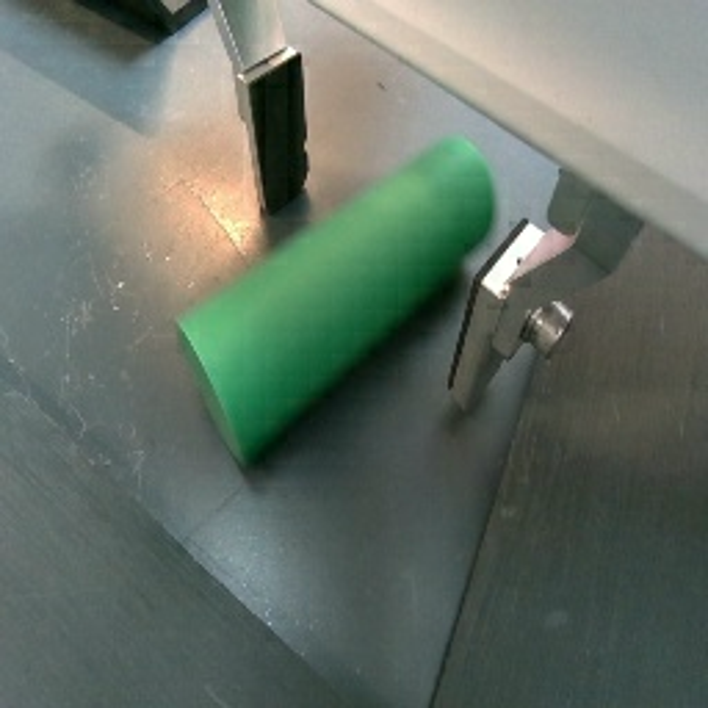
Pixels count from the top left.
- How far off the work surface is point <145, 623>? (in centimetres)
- It's 2.3 centimetres up.
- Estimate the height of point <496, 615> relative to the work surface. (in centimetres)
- Its height is 1.6 centimetres.
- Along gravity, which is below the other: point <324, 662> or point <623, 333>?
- Point <324, 662> is lower.
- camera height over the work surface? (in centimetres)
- The camera is at 11.6 centimetres.
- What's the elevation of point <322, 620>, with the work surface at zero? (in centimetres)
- It's 0.0 centimetres up.
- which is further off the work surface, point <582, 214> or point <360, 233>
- Point <582, 214> is higher.
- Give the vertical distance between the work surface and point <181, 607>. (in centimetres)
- Its height is 1.9 centimetres.
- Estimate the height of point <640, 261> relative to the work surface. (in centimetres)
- Its height is 2.7 centimetres.
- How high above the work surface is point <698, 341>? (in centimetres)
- Its height is 3.9 centimetres.
